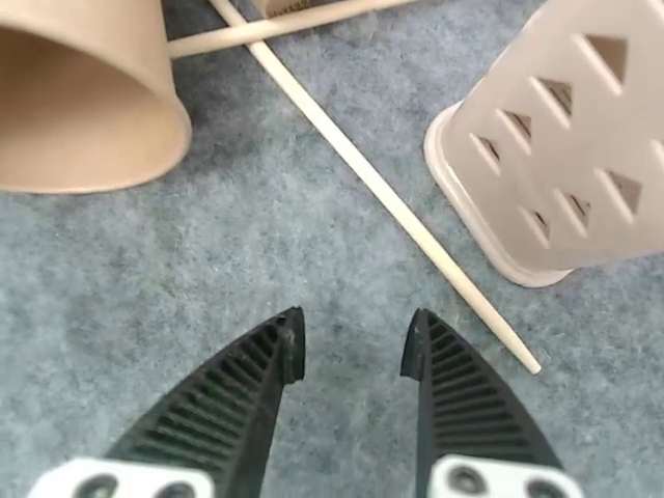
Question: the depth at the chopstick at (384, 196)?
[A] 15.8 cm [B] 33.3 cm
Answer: [A] 15.8 cm

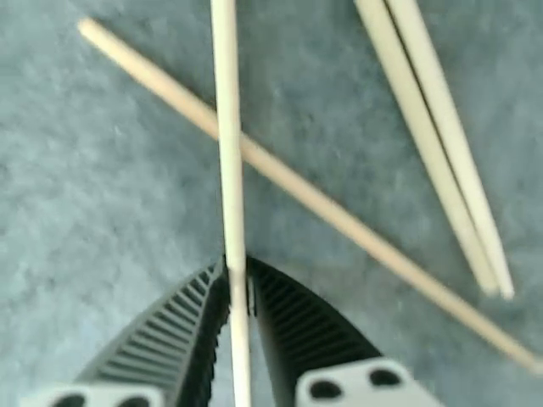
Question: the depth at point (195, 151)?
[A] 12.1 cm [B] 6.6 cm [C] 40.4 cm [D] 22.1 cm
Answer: [A] 12.1 cm

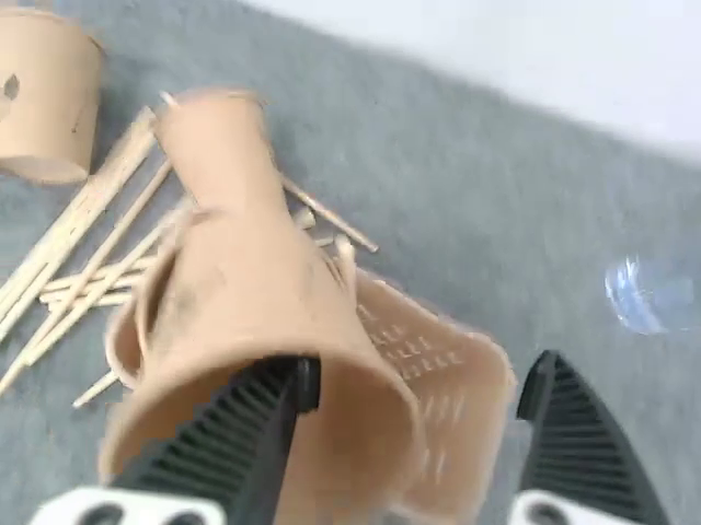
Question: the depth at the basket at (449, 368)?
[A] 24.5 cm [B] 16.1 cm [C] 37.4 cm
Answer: [A] 24.5 cm

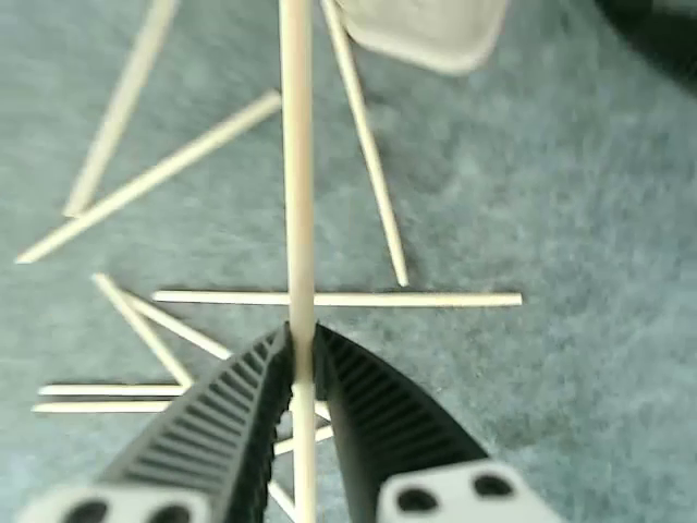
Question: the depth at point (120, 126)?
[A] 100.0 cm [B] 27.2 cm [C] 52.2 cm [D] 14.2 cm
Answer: [B] 27.2 cm

